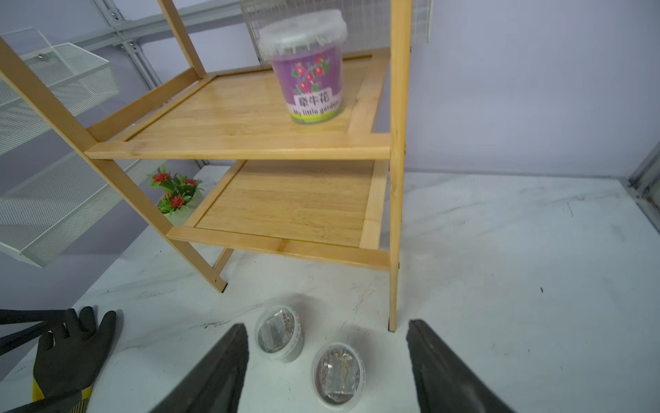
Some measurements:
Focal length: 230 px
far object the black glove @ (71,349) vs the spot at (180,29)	black glove @ (71,349)
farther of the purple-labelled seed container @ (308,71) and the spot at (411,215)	spot at (411,215)
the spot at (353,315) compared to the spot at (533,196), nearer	spot at (353,315)
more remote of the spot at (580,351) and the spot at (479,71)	spot at (479,71)
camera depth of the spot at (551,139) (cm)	49.1
